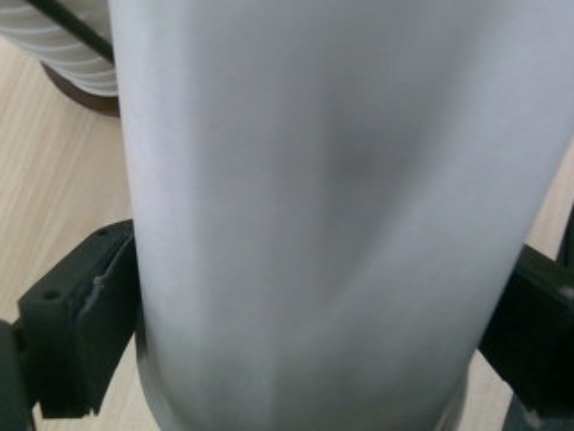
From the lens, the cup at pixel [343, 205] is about 4.7 centimeters away.
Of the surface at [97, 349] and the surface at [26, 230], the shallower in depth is the surface at [97, 349].
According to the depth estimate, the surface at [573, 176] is 21.6 centimeters from the camera.
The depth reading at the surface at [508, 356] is 7.1 centimeters.
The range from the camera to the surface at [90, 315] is 5.8 centimeters.
